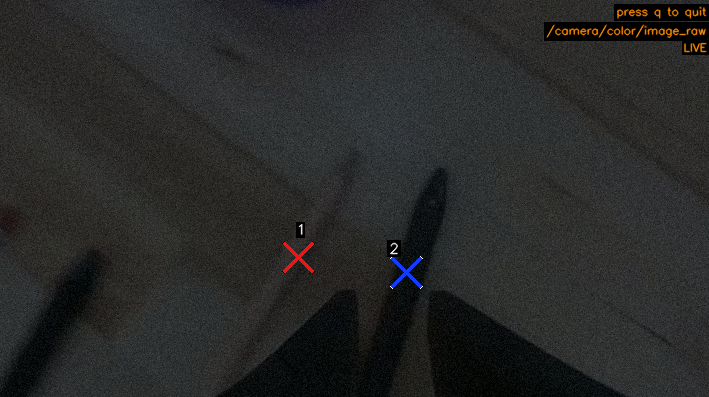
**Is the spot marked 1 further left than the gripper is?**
yes

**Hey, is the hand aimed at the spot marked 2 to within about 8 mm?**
no

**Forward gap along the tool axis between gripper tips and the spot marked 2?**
It's 52 mm.

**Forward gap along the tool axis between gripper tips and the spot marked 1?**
Still 59 mm.

